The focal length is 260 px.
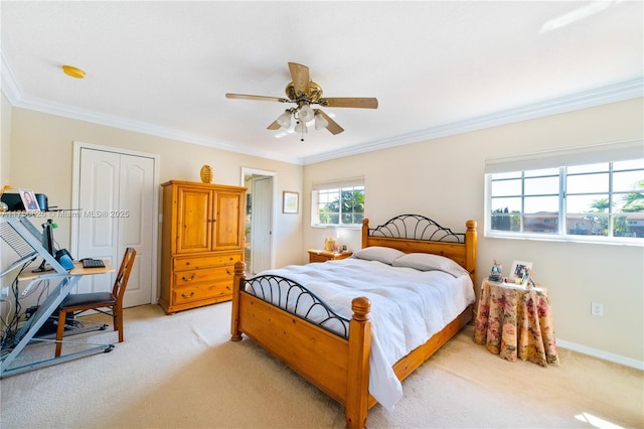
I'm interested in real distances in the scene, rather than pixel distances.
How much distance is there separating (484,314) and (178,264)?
143 inches

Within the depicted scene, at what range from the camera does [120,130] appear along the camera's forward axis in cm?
340

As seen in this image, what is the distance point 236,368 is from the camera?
7.16 ft

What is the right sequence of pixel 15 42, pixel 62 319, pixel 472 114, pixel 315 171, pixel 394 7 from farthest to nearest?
pixel 315 171 → pixel 472 114 → pixel 62 319 → pixel 15 42 → pixel 394 7

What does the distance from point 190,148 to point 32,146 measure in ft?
5.44

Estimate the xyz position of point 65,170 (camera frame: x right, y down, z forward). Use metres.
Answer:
(-3.02, -0.52, 3.06)

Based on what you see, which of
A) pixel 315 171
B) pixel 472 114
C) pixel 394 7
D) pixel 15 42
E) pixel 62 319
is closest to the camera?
pixel 394 7

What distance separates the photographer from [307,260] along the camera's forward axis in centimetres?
551

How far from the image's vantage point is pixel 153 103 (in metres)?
2.87

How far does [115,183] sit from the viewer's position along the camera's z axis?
339 cm

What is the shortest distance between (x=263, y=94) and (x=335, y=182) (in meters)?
2.46

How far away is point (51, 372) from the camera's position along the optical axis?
207 cm

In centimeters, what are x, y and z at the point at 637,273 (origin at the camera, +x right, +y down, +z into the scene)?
(278, 52, 228)

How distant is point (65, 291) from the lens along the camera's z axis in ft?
7.10

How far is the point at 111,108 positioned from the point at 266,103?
189 cm

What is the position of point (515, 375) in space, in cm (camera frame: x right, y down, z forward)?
(161, 134, 216)

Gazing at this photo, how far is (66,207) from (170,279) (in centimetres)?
143

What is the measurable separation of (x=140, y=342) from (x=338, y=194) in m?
3.57

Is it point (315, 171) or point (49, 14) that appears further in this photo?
point (315, 171)

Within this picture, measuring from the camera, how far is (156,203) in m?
3.71

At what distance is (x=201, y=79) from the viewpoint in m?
2.33

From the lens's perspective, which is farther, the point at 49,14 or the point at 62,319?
the point at 62,319

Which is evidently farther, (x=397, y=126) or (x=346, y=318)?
(x=397, y=126)
